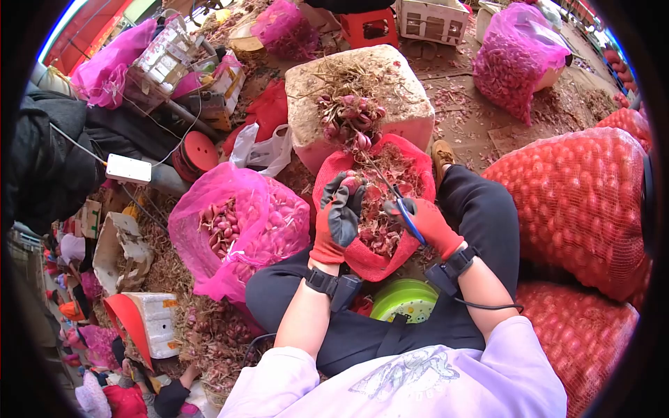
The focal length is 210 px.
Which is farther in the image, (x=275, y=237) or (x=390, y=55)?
(x=390, y=55)

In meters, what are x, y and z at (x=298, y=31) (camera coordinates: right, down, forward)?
(-0.218, -1.133, 1.041)

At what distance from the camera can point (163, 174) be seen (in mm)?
808

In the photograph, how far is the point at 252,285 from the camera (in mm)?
403

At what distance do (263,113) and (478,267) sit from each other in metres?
1.08

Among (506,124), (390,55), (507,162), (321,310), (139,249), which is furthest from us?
(139,249)

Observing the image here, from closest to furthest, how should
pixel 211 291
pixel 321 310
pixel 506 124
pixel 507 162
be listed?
1. pixel 321 310
2. pixel 211 291
3. pixel 507 162
4. pixel 506 124

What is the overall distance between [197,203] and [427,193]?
61.4cm

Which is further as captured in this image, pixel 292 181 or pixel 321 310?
pixel 292 181

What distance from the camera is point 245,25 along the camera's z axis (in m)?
1.32

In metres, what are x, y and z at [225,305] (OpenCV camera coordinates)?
(-0.447, 0.420, 0.743)

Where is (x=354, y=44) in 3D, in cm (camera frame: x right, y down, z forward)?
(13.7, -98.3, 103.3)

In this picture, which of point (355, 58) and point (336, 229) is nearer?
point (336, 229)

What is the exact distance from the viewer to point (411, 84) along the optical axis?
0.58 meters

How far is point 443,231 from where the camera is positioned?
0.34 m

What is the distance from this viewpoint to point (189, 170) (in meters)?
0.91

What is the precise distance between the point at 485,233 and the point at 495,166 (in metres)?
0.43

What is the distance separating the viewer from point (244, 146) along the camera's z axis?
90.0 cm

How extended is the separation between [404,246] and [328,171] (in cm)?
27.6

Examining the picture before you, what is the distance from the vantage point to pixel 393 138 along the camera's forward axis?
552mm

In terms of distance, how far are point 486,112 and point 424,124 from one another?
2.122 ft

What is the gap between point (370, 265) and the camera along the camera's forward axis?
532 mm

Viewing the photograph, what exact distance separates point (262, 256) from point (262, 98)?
1.00m
